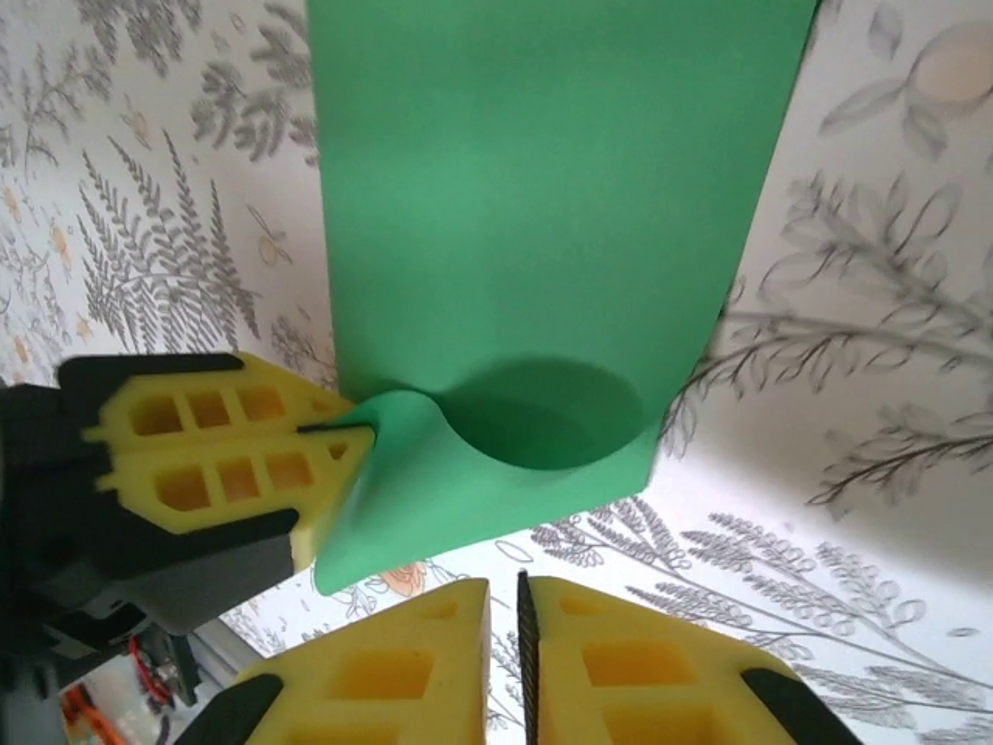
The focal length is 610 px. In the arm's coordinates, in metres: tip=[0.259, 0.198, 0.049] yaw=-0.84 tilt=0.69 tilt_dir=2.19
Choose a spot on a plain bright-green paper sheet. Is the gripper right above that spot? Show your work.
Plain bright-green paper sheet: at (543, 166)
Where the gripper would land: (625, 497)
Error right in the picture ≈ -0.020 m
Error up in the picture ≈ 0.061 m
Picture right, in the arm's axes = (cos(yaw), sin(yaw)) = (cos(-0.84), sin(-0.84)) = (0.667, -0.745)
Picture up, in the arm's axes = (-sin(yaw), cos(yaw)) = (0.745, 0.667)
Move = error right × picture right + error up × picture up = -0.020 × (0.667, -0.745) + 0.061 × (0.745, 0.667) = (0.032, 0.056) m
Target = tip + move = (0.259, 0.198) + (0.032, 0.056) = (0.291, 0.254) m
Length of the move = √(0.032² + 0.056²) = 0.064 m
Lined up (within 0.02 m)? 0.064 ≥ 0.02, so no
